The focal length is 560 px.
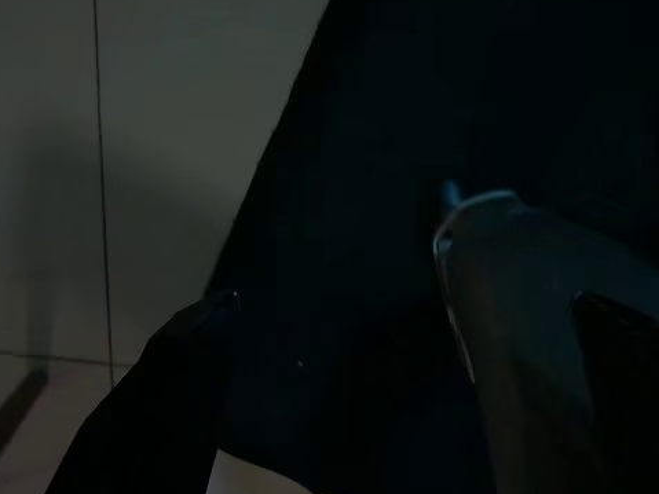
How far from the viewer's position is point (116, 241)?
2.381ft

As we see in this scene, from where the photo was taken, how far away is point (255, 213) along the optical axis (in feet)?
2.250

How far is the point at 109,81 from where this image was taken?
68.7cm

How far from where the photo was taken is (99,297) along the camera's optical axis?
0.729 metres

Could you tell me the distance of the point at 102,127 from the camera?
0.701 m

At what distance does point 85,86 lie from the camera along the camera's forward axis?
2.270ft

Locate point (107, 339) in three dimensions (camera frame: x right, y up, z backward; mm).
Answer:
(-284, -119, -739)

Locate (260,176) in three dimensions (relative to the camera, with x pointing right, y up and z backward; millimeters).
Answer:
(-81, 84, -677)

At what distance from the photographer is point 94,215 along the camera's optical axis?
0.718 m

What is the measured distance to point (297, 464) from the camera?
2.508 ft

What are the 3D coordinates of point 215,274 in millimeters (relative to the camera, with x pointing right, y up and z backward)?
(-143, -35, -718)

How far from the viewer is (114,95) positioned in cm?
69.0
